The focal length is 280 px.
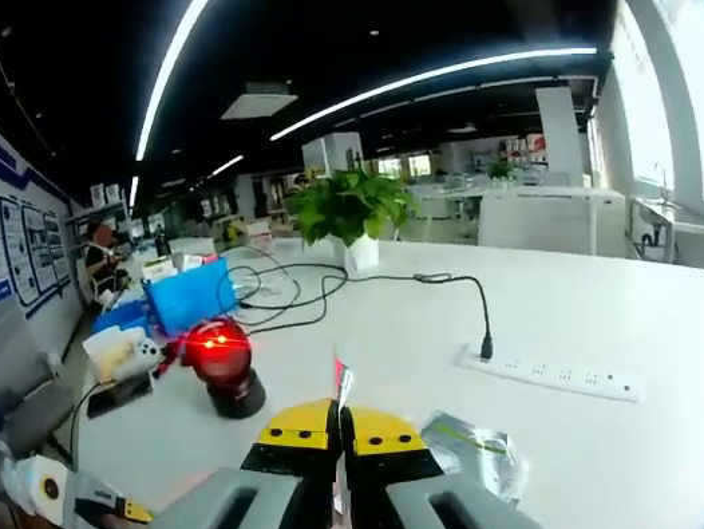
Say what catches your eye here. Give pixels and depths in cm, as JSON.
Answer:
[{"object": "blue box", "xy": [190, 297], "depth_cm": 60.5}, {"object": "black scanner", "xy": [220, 363], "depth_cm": 31.1}, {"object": "potted plant", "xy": [345, 212], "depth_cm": 76.6}, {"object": "power strip", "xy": [553, 374], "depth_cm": 29.3}, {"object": "pack", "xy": [477, 446], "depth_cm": 21.7}]

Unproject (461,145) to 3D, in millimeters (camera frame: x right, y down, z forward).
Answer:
(2083, -2279, 4801)

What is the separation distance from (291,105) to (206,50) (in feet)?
6.94

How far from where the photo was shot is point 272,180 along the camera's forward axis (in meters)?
5.41

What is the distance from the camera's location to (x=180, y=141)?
4242 millimetres

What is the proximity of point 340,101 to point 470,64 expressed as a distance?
7.028 feet

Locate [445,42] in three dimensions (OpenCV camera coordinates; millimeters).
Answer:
(1070, -2563, 2390)

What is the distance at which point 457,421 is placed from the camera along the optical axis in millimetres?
259

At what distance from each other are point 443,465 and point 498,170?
3.84 metres

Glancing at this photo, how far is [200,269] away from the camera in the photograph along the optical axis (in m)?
0.62

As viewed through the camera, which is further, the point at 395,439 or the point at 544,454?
the point at 544,454

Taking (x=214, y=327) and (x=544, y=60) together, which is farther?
(x=544, y=60)

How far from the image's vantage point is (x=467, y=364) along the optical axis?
0.37 m

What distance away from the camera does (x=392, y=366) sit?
405mm

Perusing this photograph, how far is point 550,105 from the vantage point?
3294 mm

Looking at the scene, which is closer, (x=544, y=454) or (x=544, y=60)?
(x=544, y=454)

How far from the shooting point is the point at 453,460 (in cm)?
21.0

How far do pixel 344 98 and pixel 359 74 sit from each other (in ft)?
2.58
